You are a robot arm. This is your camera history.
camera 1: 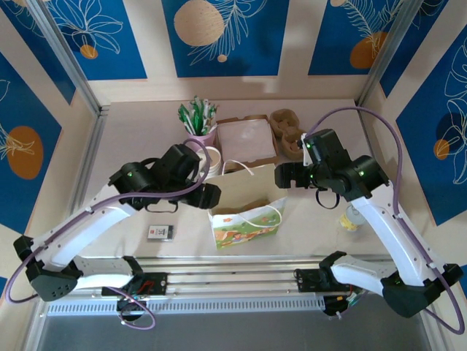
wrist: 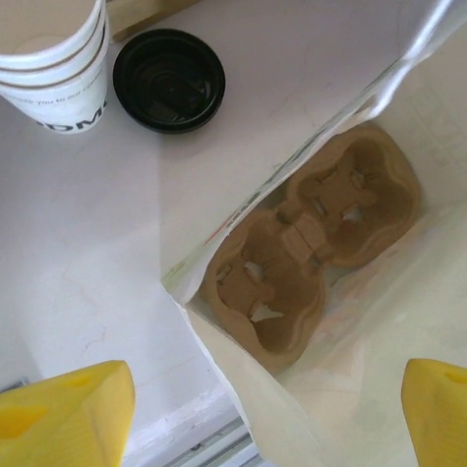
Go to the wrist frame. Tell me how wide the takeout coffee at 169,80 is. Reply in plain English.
My estimate is 3.5 inches.

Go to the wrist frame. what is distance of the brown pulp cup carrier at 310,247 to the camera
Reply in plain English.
It's roughly 12.7 inches from the lens.

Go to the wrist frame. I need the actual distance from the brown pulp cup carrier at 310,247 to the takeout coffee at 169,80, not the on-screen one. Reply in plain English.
That's roughly 7.4 inches.

